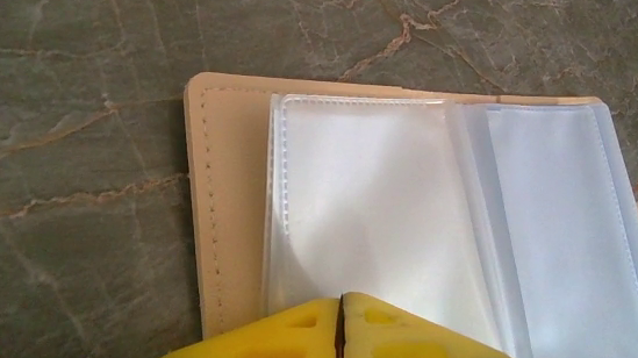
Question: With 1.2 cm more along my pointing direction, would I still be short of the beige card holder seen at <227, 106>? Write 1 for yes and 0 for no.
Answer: 1

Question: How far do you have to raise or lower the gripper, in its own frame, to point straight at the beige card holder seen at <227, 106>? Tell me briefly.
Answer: The gripper should go 0.036 m up.

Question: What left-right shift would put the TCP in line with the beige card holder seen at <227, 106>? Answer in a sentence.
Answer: The sideways correction needed to align the end effector with the beige card holder seen at <227, 106> is 0.024 m to the left.

